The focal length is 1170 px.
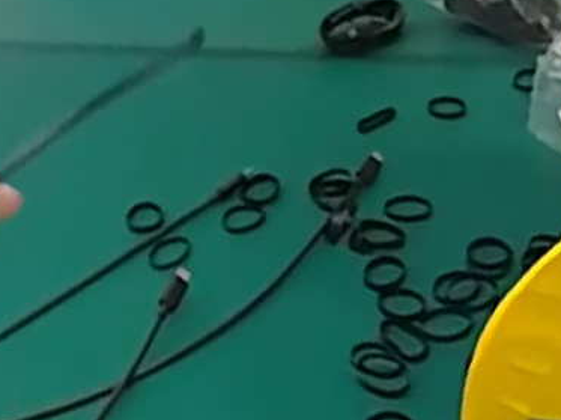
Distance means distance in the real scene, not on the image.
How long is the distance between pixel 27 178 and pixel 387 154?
0.24 m

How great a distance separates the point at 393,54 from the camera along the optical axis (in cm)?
90.3

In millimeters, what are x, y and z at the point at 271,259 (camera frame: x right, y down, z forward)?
(-5, 29, 697)

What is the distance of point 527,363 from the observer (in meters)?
0.32

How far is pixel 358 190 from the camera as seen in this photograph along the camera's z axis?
0.74m

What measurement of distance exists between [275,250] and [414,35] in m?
0.29

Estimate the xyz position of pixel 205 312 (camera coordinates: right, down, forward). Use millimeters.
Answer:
(-42, 57, 659)

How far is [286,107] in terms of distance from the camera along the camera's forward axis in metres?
0.84

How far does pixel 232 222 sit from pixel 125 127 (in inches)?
5.38

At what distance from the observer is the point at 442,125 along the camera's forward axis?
2.670 ft

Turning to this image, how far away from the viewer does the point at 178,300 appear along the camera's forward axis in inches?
26.10

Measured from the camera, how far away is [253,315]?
0.66 m

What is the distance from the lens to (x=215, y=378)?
0.65 m

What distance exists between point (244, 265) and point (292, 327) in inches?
1.82

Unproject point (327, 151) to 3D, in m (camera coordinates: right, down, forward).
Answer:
(0.032, -0.040, 0.790)

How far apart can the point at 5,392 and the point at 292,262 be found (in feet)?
0.57

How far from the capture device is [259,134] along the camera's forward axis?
809 mm

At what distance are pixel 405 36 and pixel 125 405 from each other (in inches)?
16.90
